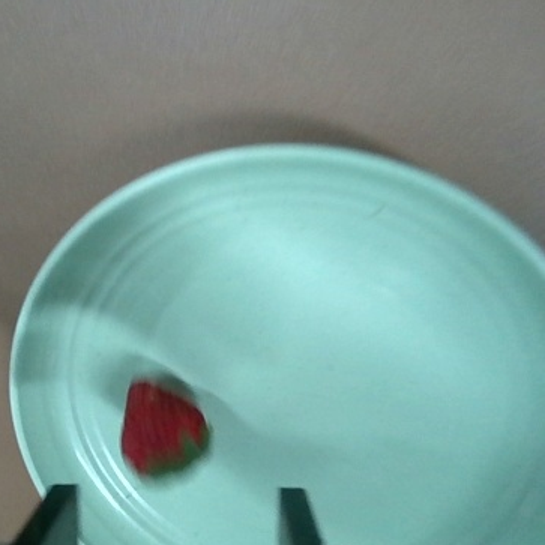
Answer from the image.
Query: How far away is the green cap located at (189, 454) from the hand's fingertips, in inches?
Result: 2 in
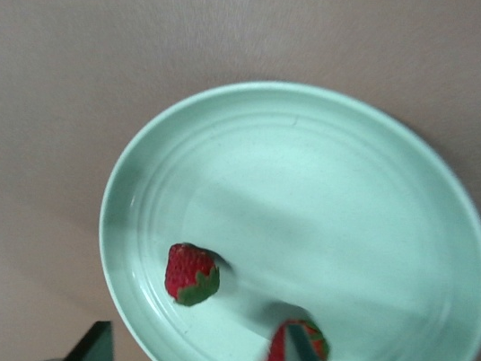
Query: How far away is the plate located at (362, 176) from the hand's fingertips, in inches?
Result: 4 in
